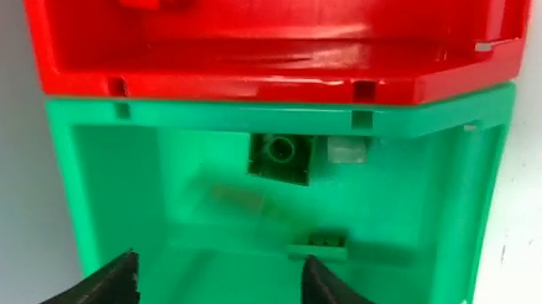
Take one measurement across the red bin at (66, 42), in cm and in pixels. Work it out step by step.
Real size ≈ 18.0 cm
Opposite edges: (26, 5), (529, 5)
Size in the image = 529 - 26 = 503 px
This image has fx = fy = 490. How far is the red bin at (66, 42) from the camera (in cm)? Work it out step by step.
Depth = focal length · real size / size in the image = 490 · 18.0 / 503 = 17.5 cm
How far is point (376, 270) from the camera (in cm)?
26.5
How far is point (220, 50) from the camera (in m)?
0.217
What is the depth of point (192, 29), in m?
0.236
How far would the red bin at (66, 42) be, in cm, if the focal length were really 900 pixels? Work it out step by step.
Depth = focal length · real size / size in the image = 900 · 18.0 / 503 = 32.2 cm
